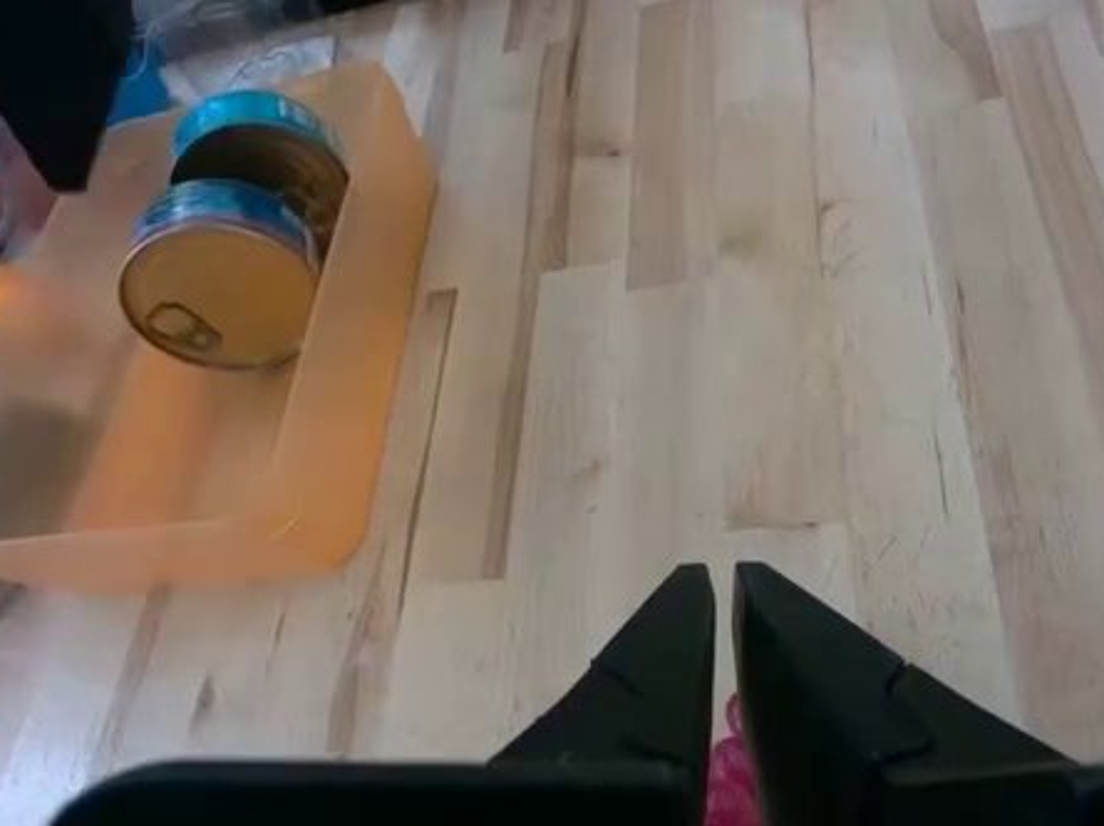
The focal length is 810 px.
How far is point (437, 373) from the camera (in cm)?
37.5
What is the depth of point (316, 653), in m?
0.319
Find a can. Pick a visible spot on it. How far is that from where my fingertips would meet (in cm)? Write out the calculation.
Where the fingertips would meet: pixel (724, 592), depth ≈ 11.0 cm
Can: pixel (222, 266), depth ≈ 35.8 cm
Forward = object depth − fingertip depth = 35.8 − 11.0 = 24.8 cm
Right of the fingertips ≈ -20.2 cm
Down from the fingertips ≈ -10.2 cm
Total distance = √(forward² + right² + down²) = √(24.8² + (-20.2)² + (-10.2)²) = 33.6 cm
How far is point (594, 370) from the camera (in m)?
0.351
